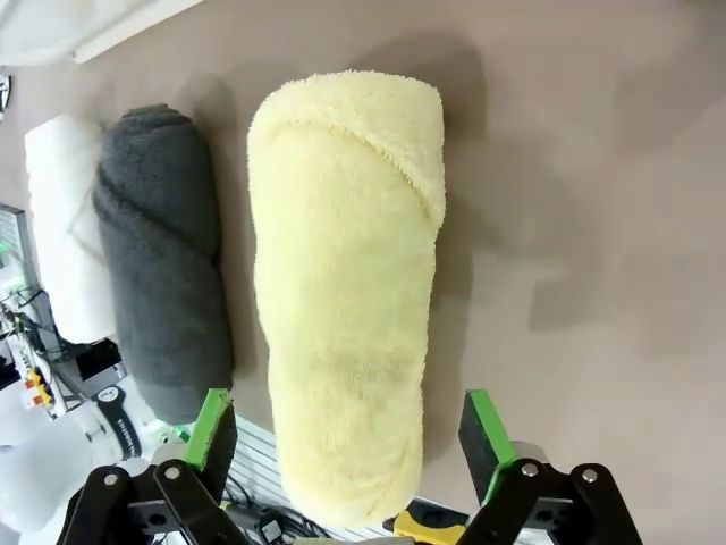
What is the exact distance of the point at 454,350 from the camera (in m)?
0.207

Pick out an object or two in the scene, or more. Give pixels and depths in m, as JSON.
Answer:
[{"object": "dark grey towel", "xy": [159, 250], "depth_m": 0.214}, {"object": "yellow towel", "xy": [346, 295], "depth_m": 0.142}, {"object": "white towel", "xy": [62, 227], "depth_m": 0.288}]

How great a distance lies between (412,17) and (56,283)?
0.376 m

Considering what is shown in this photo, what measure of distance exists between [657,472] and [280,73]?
11.84 inches

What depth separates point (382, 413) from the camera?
163 millimetres

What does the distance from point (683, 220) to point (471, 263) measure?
3.89 inches

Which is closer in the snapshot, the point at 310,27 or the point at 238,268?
the point at 310,27

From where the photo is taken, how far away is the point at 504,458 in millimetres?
99

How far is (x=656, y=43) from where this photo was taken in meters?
0.111

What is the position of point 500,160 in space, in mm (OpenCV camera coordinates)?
(58, -51, 163)

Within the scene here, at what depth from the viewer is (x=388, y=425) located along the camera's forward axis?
6.56 inches

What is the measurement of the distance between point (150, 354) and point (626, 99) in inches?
11.35

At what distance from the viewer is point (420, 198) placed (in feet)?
0.458

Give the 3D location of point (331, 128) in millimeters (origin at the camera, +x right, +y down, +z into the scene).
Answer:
(-10, -47, 122)

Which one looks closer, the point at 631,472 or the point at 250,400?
the point at 631,472

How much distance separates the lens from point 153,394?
0.819 feet

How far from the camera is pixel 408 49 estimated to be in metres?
0.165

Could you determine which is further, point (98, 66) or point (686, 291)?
point (98, 66)
